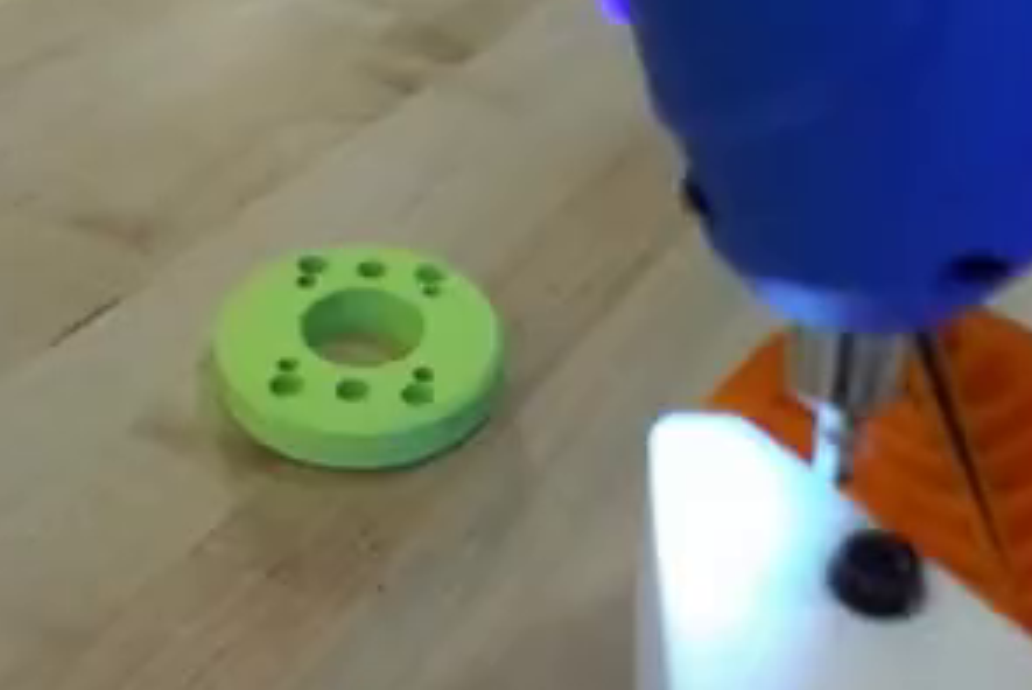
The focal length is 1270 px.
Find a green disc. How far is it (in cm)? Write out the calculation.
Position in the image: (358, 330)
Opposite edges: (211, 357), (502, 357)
Size in the image = 502 - 211 = 291 px
Physical size ~ 8.7 cm
Depth = focal length * physical size / size in the image = 1270 * 8.7 / 291 = 38.0 cm
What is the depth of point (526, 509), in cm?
37.5
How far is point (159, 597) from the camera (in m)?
0.335
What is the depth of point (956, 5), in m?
0.090
